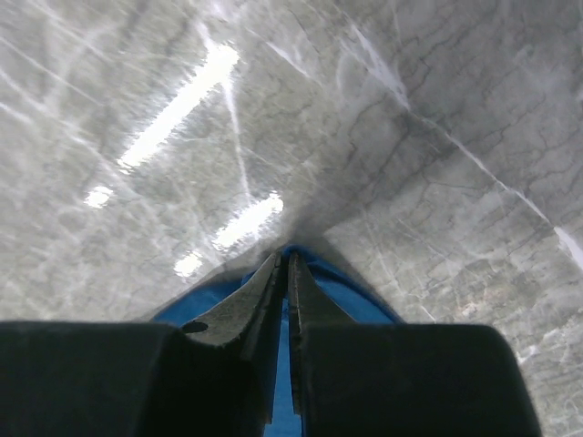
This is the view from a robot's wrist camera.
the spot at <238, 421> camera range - 0.073 metres
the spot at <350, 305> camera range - 0.177 metres
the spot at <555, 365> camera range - 0.190 metres
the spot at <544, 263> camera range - 0.151 metres
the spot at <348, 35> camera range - 0.108 metres
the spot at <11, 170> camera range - 0.153 metres
